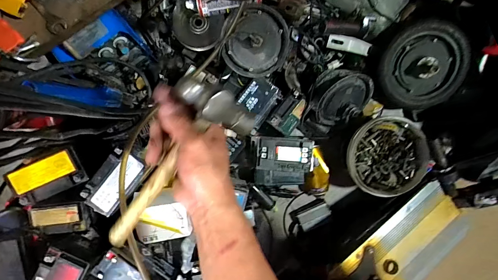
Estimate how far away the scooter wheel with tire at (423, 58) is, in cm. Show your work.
Edges: (377, 64), (470, 64)
True span across the line of sight ≈ 24.8 cm
Apparent span = 470 - 377 = 93 px
Focal length ≈ 290 px
Depth = focal length × true span / apparent span = 290 × 24.8 / 93 = 77.3 cm
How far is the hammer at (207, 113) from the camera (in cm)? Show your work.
Edges: (109, 242), (254, 114)
True span across the line of sight ≈ 24.3 cm
Apparent span = √((254 - 109)² + (242 - 114)²) = 193 px
Depth = focal length × true span / apparent span = 290 × 24.3 / 193 = 36.5 cm
